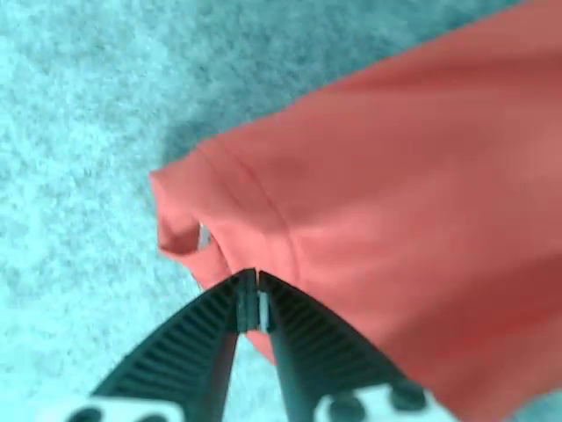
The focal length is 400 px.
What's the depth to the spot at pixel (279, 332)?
The spot at pixel (279, 332) sits about 103 mm away.
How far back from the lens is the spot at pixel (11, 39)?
The spot at pixel (11, 39) sits about 127 mm away.
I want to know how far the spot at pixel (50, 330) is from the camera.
173 mm, roughly.
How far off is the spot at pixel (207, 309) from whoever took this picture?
Looks like 108 mm.
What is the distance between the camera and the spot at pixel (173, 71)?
132 mm from the camera.
